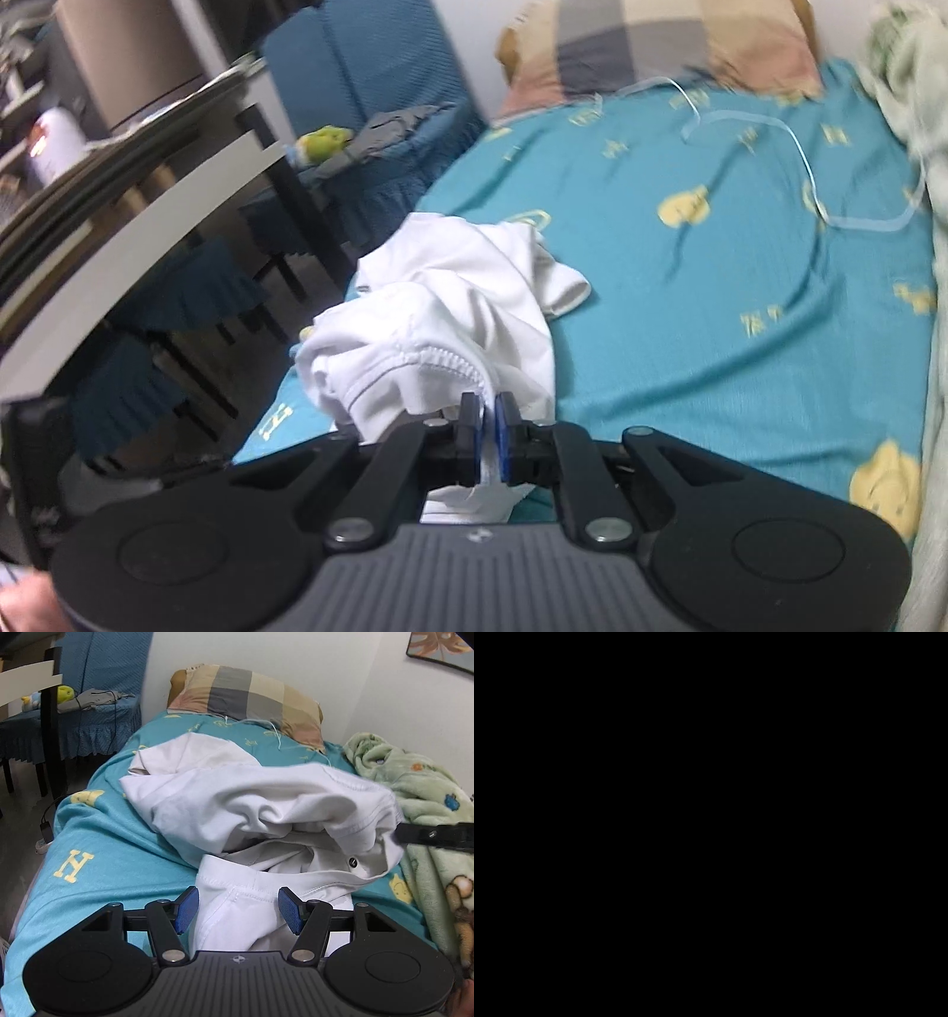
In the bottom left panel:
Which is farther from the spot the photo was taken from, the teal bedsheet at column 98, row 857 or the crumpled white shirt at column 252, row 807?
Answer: teal bedsheet
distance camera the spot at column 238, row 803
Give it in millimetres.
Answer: 169
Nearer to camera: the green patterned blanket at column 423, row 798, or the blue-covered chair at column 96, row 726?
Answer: green patterned blanket
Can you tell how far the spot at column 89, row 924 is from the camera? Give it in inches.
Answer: 2.7
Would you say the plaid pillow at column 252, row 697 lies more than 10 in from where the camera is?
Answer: Yes
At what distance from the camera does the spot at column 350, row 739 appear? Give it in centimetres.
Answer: 83.6
